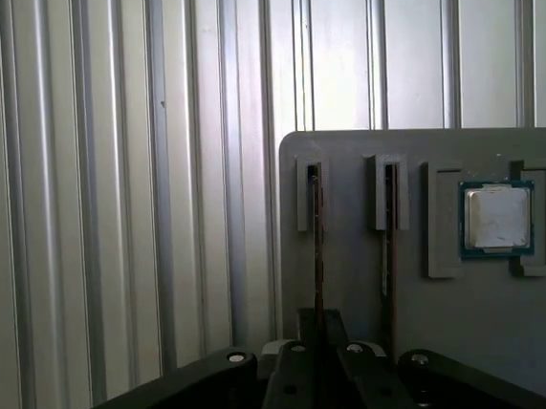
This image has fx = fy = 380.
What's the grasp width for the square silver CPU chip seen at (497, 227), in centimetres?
I'd put it at 3.3 cm.
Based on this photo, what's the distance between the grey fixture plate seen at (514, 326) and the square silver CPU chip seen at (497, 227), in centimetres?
Estimated: 5.7 cm.
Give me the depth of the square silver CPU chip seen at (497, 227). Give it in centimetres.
Roughly 18.2 cm.
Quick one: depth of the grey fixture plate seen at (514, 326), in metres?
Approximately 0.196 m.
